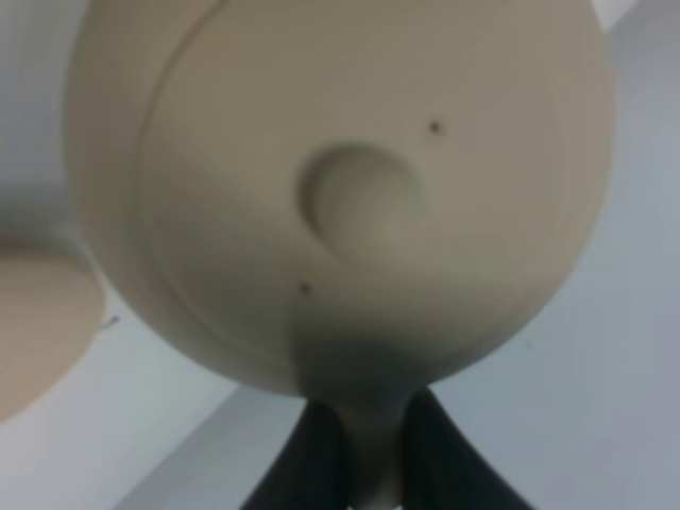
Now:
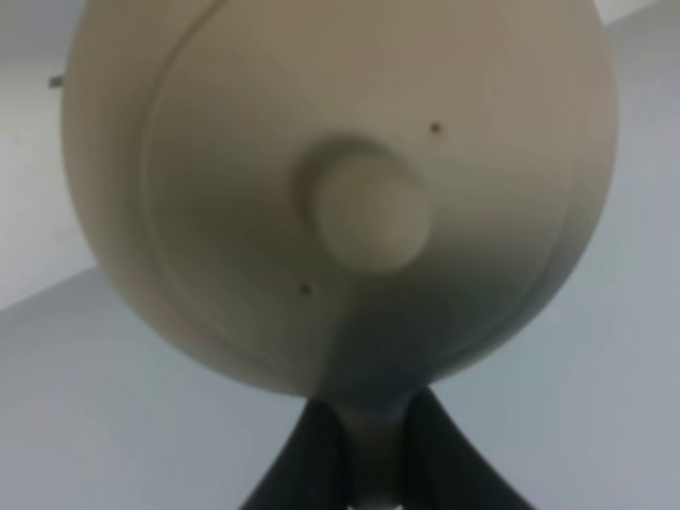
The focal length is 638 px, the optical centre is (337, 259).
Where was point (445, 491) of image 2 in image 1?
on the gripper
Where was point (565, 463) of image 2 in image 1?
out of view
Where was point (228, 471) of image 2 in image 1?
hidden
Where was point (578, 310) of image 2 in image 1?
out of view
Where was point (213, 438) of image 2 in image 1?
hidden
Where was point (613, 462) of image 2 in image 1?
out of view
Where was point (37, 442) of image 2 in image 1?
hidden
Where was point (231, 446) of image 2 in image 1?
hidden
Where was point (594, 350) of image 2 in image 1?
out of view
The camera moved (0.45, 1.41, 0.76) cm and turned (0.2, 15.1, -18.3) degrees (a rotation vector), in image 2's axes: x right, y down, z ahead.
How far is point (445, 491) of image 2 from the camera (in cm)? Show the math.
Same point in image 1: it moves with the camera, so can't triangulate
Depth ≈ 8.2 cm
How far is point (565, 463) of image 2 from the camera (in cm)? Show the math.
Same point in image 1: out of view, so can't triangulate
Depth ≈ 38.2 cm
